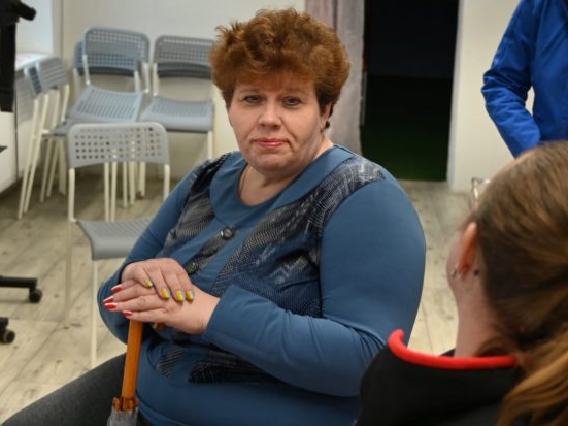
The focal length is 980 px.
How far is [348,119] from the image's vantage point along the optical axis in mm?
6385

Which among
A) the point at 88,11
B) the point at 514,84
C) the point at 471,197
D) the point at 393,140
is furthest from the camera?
the point at 393,140

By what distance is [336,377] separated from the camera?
5.58ft

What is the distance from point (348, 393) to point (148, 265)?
43cm

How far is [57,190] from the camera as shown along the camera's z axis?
241 inches

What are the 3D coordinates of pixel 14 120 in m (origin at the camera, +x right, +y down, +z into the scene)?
(-1.55, -0.54, 5.69)

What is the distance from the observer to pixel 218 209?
1962 mm

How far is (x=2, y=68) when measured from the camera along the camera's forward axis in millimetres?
3734

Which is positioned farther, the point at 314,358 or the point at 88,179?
the point at 88,179

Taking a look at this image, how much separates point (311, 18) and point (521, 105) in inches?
36.9

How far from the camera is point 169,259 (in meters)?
1.83

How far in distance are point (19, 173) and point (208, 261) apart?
14.2 feet

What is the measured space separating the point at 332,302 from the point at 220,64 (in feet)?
1.76

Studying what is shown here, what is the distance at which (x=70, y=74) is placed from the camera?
642cm

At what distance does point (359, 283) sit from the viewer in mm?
1728

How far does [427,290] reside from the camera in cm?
462

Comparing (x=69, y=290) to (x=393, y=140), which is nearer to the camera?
(x=69, y=290)

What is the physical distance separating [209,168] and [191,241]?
202 millimetres

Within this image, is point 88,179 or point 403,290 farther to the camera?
point 88,179

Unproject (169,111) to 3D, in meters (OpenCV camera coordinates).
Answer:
(-0.68, -0.60, 5.86)

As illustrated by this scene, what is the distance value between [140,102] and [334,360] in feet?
14.3

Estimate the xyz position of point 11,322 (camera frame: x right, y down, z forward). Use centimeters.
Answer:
(-114, 46, 414)

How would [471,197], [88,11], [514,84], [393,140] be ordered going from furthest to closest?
1. [393,140]
2. [88,11]
3. [514,84]
4. [471,197]
